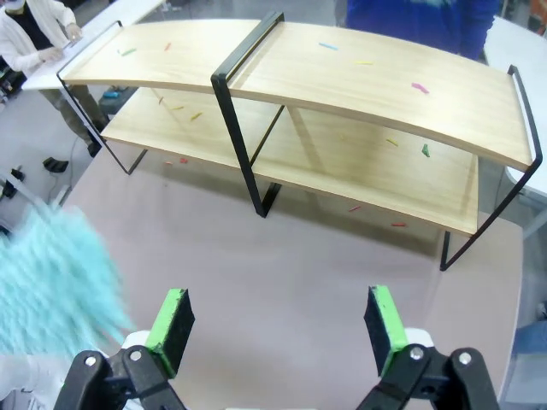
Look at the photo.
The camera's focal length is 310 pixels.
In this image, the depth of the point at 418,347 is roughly 87 mm.
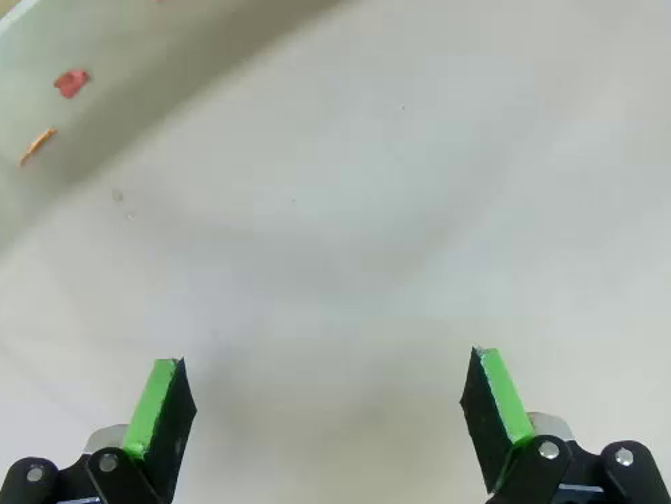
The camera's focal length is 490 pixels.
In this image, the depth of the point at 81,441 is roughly 240 mm.
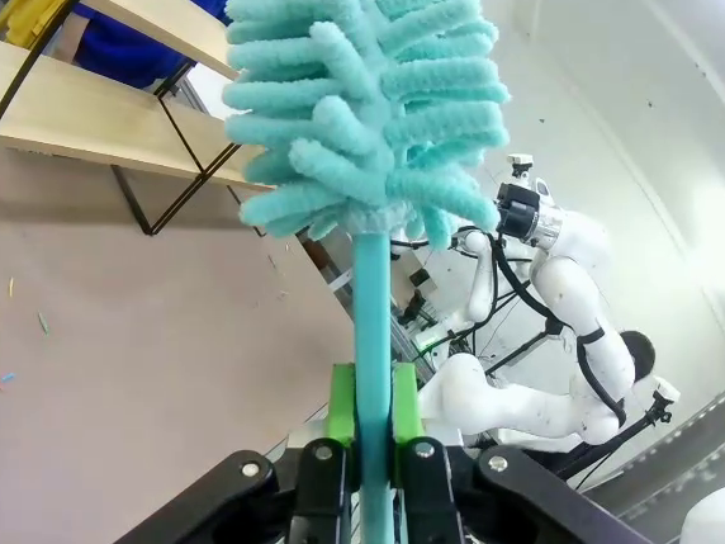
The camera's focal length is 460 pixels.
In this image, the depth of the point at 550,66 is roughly 3229 mm.
